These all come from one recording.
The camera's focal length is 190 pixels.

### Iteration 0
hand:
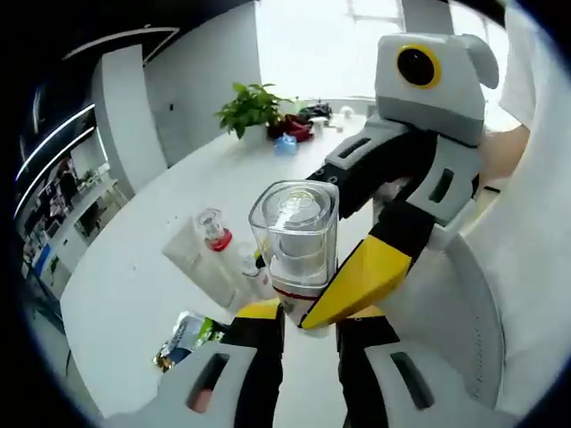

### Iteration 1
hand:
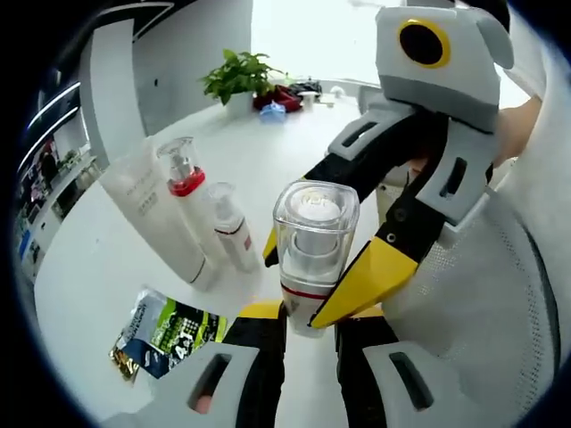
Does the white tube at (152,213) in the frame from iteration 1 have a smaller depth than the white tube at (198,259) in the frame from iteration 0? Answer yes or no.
yes
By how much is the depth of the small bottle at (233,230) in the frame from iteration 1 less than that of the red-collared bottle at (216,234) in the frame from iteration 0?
70mm
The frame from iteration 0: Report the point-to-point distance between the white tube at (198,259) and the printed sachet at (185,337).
about 184mm
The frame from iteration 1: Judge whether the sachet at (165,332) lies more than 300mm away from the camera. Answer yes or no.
no
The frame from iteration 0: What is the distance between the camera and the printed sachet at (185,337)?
about 241mm
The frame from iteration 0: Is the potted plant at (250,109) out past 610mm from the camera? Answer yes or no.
yes
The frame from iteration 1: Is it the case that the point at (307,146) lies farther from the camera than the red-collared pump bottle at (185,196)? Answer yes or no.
yes
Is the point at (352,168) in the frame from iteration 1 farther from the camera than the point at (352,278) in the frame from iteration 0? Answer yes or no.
yes
